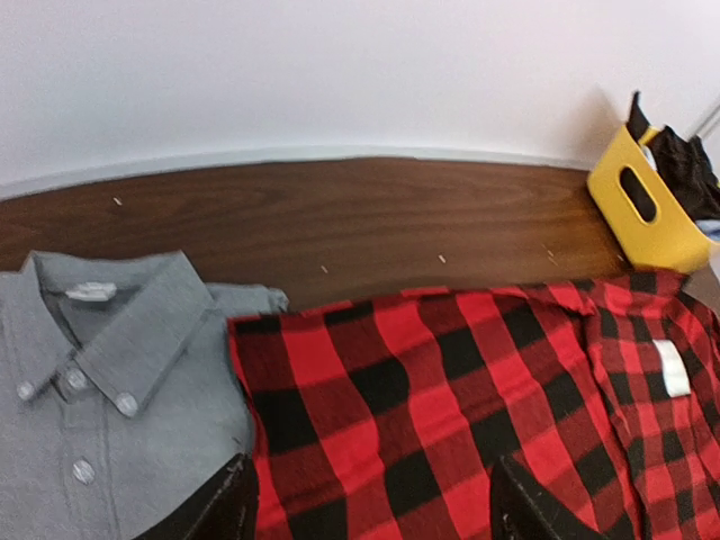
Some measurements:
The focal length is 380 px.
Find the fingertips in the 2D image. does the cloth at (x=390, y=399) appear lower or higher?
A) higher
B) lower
A
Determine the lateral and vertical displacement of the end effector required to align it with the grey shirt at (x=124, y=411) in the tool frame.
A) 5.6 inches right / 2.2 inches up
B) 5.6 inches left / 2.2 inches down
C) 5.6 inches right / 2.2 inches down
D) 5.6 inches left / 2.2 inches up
B
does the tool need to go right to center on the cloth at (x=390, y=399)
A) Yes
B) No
A
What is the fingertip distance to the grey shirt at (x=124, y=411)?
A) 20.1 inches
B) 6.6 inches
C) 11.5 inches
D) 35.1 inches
B
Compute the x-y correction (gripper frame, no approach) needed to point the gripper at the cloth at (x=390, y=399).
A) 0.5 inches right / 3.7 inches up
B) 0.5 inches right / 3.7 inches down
B
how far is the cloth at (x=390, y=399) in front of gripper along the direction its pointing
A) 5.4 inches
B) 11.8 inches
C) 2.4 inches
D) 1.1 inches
A
